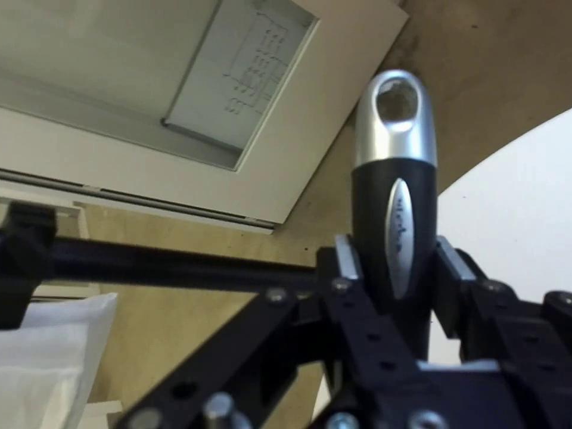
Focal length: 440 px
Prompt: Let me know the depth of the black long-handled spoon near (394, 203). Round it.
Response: From the viewpoint of this photo, the black long-handled spoon near (394, 203) is 6 inches away.

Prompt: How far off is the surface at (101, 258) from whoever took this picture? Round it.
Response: The distance from the camera to the surface at (101, 258) is 11 inches.

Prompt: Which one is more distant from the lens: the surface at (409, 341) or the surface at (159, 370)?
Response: Ranking the surface at (409, 341) and the surface at (159, 370) by depth, the farther comes out as the surface at (159, 370).

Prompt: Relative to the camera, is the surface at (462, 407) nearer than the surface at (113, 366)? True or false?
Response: true

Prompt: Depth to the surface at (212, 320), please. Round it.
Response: Along the camera's viewing axis, the surface at (212, 320) is 84 inches out.

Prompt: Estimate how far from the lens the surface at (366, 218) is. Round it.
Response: The distance between the lens and the surface at (366, 218) is 6 inches.

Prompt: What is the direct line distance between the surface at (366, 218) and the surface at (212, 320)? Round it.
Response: Straight-line distance, the surface at (366, 218) to the surface at (212, 320): 83 inches.

